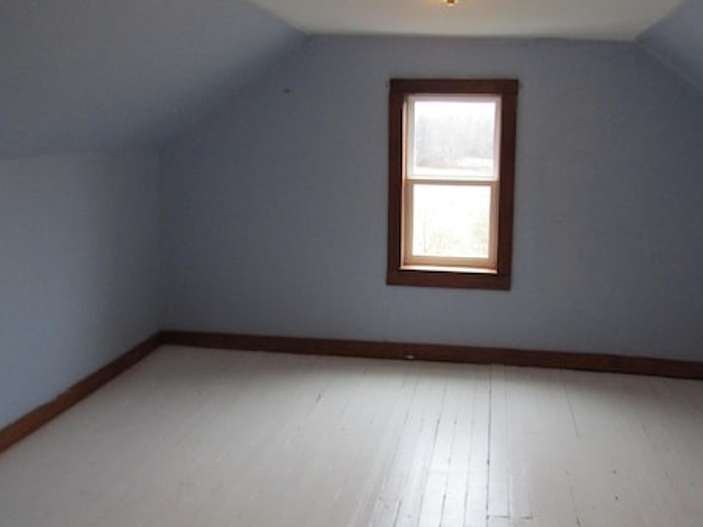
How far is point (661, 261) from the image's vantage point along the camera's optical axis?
13.2 feet

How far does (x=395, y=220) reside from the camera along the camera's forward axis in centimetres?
429

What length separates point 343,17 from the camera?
3551 mm

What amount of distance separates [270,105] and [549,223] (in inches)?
71.3

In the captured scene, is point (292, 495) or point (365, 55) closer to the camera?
point (292, 495)

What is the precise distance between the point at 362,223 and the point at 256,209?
2.20ft

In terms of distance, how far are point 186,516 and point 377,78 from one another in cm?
260

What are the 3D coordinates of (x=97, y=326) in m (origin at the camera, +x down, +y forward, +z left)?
(0.34, 3.99, 1.37)

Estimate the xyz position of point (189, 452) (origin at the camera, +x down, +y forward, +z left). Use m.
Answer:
(0.83, 3.22, 0.70)

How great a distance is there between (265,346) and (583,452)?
2.14 m

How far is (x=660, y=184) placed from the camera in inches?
155

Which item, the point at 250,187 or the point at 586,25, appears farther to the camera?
the point at 250,187

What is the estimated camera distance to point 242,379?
4.11 m

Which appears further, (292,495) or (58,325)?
(58,325)

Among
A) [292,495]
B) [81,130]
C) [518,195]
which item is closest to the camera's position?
[292,495]

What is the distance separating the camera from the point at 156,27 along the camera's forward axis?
2.81m

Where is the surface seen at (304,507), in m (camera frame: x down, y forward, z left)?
(0.92, 2.77, 0.17)

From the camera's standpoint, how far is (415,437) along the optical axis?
3.36 m

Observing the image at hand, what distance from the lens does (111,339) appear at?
163 inches

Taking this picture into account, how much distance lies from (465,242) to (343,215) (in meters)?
0.77

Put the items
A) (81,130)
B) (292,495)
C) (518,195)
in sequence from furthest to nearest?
(518,195) > (81,130) > (292,495)

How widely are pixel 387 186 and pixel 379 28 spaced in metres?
0.92

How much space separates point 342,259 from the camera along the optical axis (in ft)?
14.5
